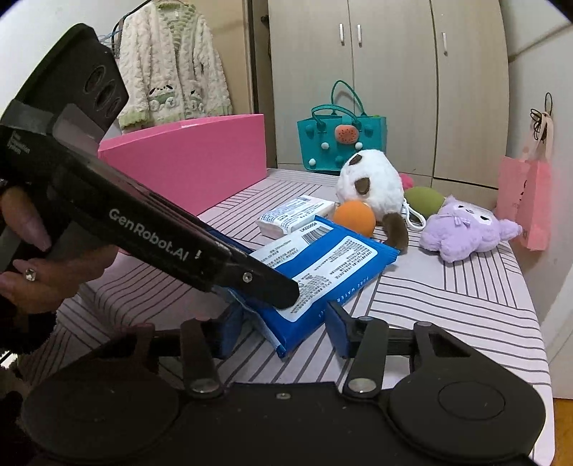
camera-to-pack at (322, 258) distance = 18.1 cm
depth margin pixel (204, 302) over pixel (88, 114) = 7.8 cm
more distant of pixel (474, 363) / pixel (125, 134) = pixel (125, 134)
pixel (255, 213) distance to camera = 31.4 cm
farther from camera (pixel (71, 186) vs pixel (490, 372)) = pixel (71, 186)
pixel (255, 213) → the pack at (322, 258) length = 15.3 cm
